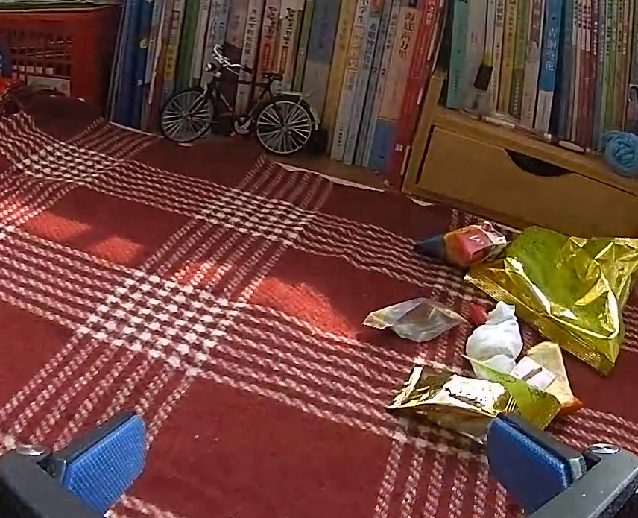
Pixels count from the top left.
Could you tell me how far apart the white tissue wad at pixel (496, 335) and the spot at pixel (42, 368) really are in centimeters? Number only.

28.5

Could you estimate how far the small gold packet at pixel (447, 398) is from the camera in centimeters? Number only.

30.9

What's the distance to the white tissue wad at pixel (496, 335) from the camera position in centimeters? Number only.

35.0

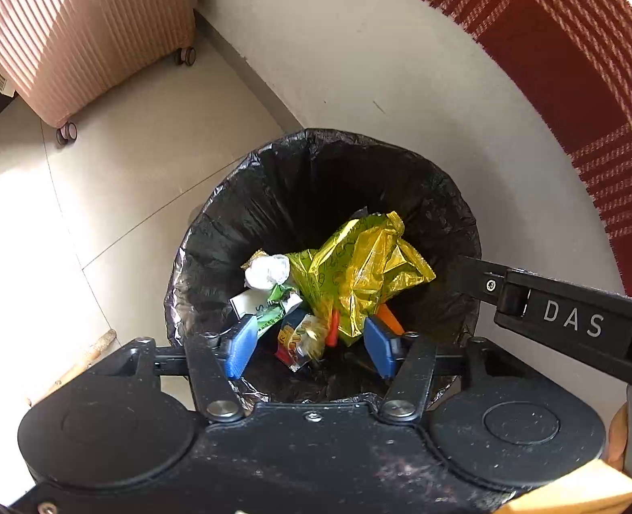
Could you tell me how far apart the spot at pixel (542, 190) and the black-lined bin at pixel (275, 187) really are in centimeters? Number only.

29.7

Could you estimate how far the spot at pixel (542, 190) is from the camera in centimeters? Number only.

26.4

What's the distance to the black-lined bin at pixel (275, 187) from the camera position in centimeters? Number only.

29.1

